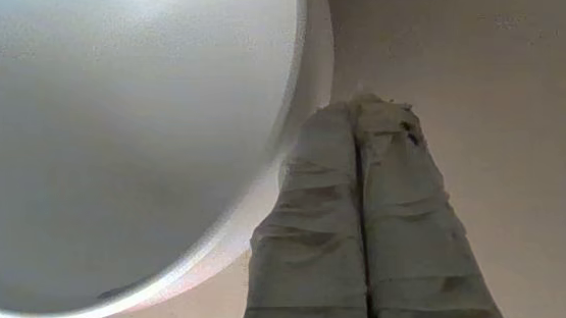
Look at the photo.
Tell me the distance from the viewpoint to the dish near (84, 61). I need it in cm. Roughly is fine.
19 centimeters

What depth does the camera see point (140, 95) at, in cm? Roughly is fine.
19 centimeters

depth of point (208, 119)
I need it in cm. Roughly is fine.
18 centimeters

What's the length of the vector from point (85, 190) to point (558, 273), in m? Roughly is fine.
0.12 meters

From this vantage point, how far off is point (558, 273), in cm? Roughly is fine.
15 centimeters

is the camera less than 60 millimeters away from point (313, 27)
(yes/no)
no

